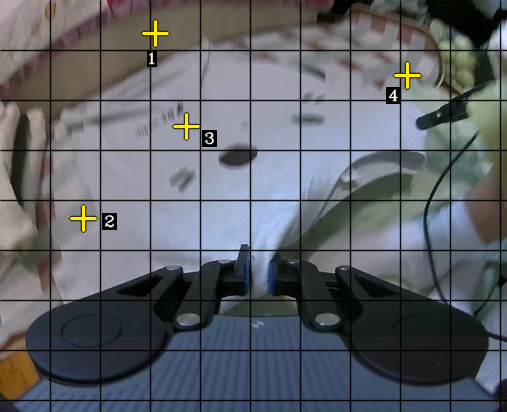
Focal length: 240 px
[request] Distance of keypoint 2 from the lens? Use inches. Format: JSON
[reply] {"answer_in": 12.1}
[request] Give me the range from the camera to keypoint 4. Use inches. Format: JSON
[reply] {"answer_in": 21.0}
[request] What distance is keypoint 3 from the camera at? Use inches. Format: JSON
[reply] {"answer_in": 15.6}
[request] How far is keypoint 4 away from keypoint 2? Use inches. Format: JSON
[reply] {"answer_in": 34.0}
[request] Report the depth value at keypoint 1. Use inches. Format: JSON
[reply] {"answer_in": 19.9}
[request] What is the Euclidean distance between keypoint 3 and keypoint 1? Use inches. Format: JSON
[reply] {"answer_in": 15.2}
